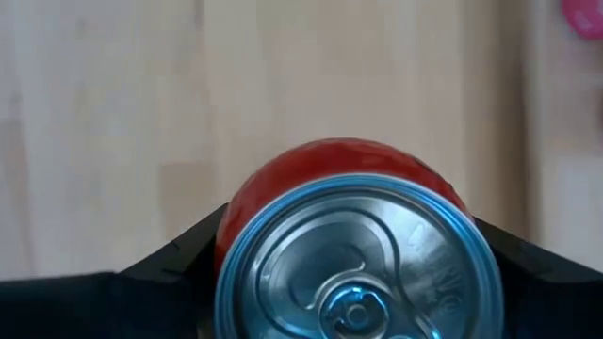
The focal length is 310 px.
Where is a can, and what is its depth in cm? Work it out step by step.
Position in the image: (354, 258)
Edge pixels: (217, 238), (483, 238)
Span in pixels = 483 - 217 = 266 px
Real span ~ 5.9 cm
Distance = focal length * real span / span in pixels = 310 * 5.9 / 266 = 6.9 cm
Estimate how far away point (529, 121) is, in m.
0.263
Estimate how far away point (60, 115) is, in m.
0.235
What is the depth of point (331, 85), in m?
0.272
